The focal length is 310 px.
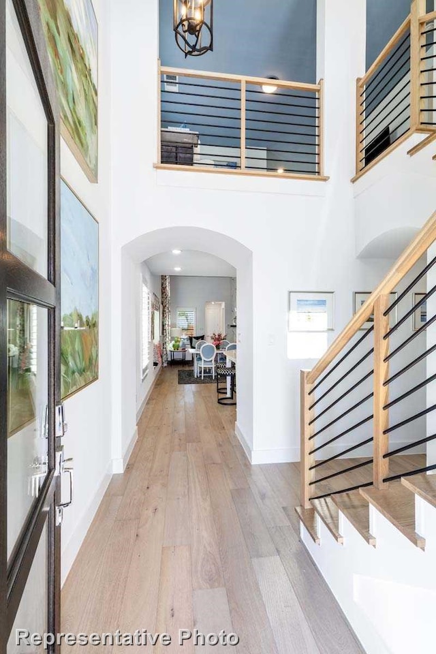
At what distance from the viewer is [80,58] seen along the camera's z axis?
1939mm

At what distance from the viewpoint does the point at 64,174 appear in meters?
1.73

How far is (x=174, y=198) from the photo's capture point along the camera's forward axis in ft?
9.91

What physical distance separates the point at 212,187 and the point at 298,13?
2544 mm

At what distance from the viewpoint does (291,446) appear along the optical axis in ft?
10.4

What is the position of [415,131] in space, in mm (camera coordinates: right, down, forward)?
(1535, -1525, 2402)

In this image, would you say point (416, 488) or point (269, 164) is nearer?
point (416, 488)

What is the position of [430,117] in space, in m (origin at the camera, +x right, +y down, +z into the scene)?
(1.85, -1.82, 2.68)

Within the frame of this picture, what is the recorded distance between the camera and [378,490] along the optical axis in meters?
1.41

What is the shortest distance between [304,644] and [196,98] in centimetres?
649

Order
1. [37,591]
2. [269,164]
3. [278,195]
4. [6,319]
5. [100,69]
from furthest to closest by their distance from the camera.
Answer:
1. [269,164]
2. [278,195]
3. [100,69]
4. [37,591]
5. [6,319]

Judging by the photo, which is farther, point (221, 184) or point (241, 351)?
point (241, 351)

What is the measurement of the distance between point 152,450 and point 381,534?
8.59 feet

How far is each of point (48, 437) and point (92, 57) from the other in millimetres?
2672

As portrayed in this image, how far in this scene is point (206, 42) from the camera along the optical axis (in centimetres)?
443

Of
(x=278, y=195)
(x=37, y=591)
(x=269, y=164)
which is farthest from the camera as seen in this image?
(x=269, y=164)

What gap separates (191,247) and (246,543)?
3.01 metres

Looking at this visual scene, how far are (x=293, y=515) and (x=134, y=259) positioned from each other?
117 inches

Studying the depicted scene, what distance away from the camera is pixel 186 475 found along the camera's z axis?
2865mm

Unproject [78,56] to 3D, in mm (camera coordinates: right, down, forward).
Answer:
(-855, -1662, 1894)

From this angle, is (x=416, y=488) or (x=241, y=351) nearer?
(x=416, y=488)

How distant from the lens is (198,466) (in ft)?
9.91

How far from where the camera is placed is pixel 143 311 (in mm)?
5465
